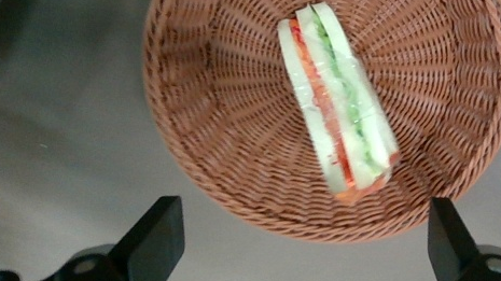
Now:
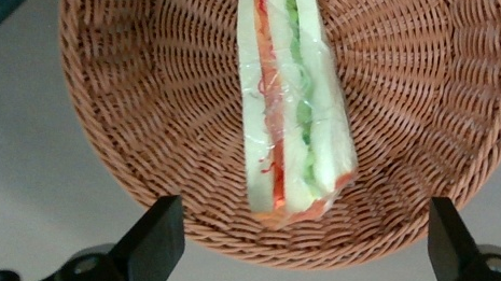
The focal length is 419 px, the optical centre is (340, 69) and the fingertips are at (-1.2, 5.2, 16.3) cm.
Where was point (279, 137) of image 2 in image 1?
[338, 135]
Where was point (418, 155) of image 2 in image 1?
[446, 129]
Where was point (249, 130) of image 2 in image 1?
[314, 135]
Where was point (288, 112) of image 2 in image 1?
[341, 116]
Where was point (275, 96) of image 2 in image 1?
[328, 106]
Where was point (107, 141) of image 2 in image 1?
[199, 169]
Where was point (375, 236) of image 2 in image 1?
[425, 200]
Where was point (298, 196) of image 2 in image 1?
[364, 176]
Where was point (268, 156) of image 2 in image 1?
[334, 151]
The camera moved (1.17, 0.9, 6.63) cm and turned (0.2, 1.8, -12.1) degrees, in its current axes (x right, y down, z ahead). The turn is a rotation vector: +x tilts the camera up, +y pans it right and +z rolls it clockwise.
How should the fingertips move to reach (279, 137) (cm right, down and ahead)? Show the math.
Match in image 1: (338, 135)
Lens distortion: small
With the camera's turn undone = (338, 135) rotated by (-0.2, -1.8, 12.1) degrees = (311, 133)
Shift in x = 311 - 279 = 32 px
Pixels from centre = 311 - 340 = -29 px
Depth = (focal length · move right - pixels from centre · move ahead) / shift = (419 · 1.17 - (-29) · 6.63) / 32 = (490.23 - (-192.27)) / 32 = 682.5 / 32 = 21.3 cm
Right of the camera = (x - centre x) · depth / focal length = (279 - 340) · 21.3 / 419 = -3.1 cm
Down from the camera = (y - centre y) · depth / focal length = (137 - 69) · 21.3 / 419 = 3.5 cm
Offset = (right, down, depth) - fingertips = (-3.1, 3.5, 21.3) - (-1.2, 5.2, 16.3) = (-1.9, -1.7, 5.0) cm
Between the fingers? no
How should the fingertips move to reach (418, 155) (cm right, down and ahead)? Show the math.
Match in image 1: (446, 129)
Lens distortion: small
With the camera's turn undone = (446, 129) rotated by (-0.2, -1.8, 12.1) degrees = (417, 149)
Shift in y = 149 - 155 = -6 px, too small to triangulate
Depth ≈ 30.0 cm
Right of the camera = (x - centre x) · depth / focal length = (418 - 340) · 30.0 / 419 = 5.6 cm
Down from the camera = (y - centre y) · depth / focal length = (155 - 69) · 30.0 / 419 = 6.2 cm
Offset = (right, down, depth) - fingertips = (5.6, 6.2, 30.0) - (-1.2, 5.2, 16.3) = (6.8, 1.0, 13.7) cm
Between the fingers? no
